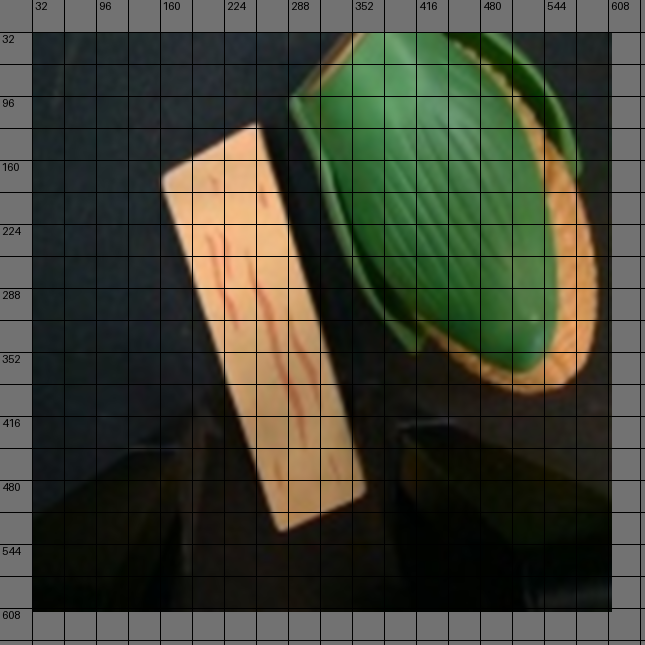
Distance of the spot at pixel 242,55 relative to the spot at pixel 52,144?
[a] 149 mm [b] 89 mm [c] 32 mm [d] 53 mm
d
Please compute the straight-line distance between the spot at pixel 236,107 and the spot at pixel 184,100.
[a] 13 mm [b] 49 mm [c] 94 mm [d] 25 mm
a
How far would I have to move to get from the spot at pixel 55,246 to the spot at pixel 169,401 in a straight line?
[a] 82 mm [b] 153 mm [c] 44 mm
c
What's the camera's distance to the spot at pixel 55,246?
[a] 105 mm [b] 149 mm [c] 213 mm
b
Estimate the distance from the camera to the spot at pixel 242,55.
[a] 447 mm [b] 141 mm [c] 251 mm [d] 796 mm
b
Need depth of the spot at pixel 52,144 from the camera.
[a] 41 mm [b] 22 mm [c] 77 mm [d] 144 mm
d
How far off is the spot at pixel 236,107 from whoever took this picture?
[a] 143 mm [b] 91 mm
a
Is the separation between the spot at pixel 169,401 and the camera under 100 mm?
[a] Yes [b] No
b
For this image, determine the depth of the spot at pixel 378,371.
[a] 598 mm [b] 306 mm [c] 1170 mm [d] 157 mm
d
